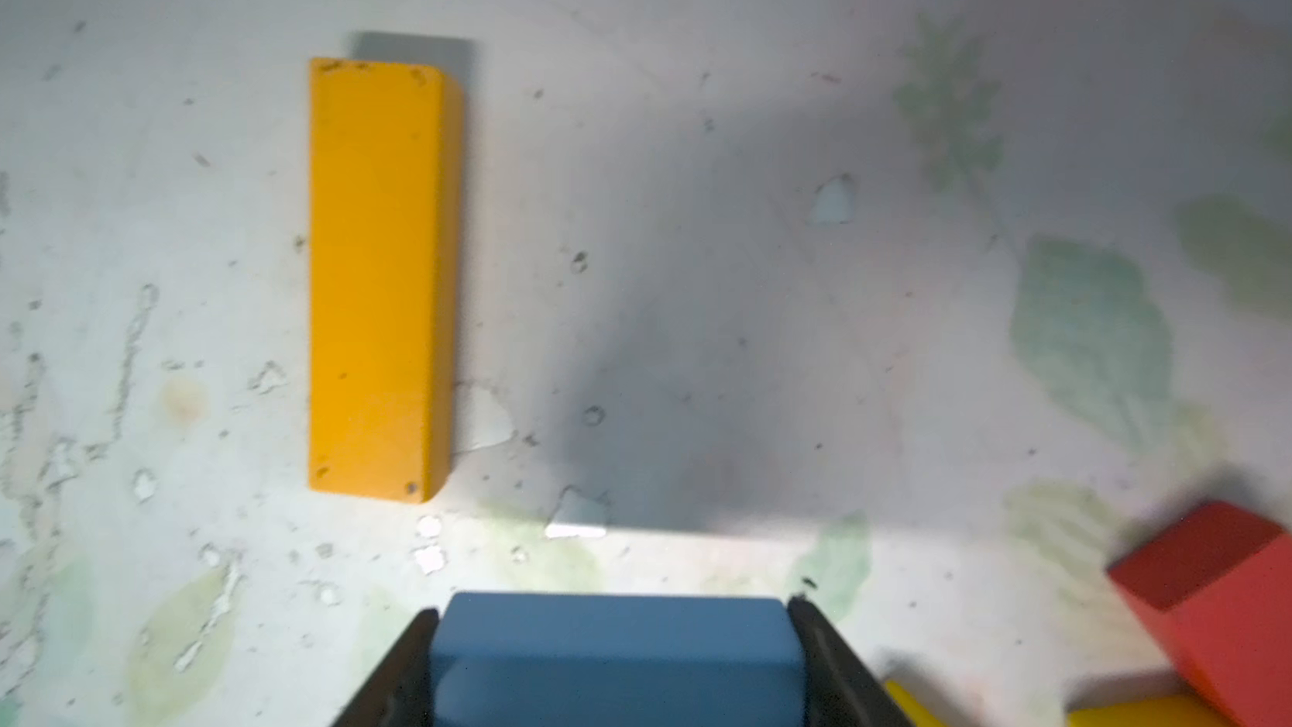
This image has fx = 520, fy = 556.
Compared to 7cm, is the amber block located at column 376, row 272 wider? (yes/no) No.
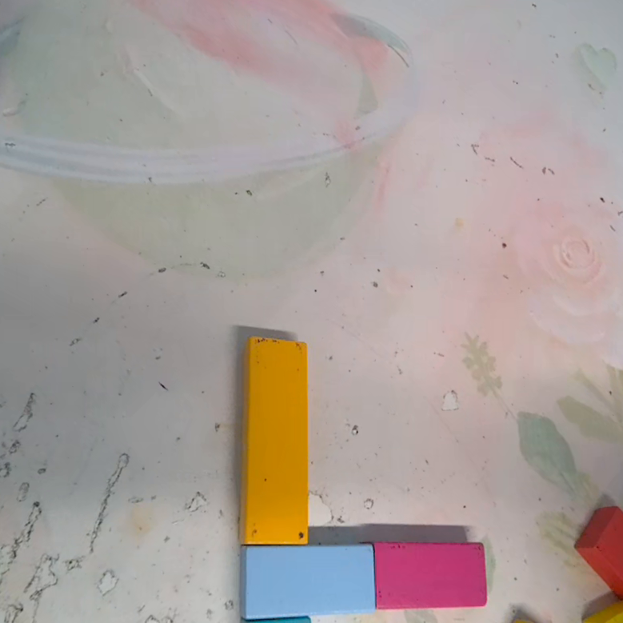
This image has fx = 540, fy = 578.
Compared to 1cm, is the long amber-yellow block located at column 273, row 438 wider? (yes/no) Yes.
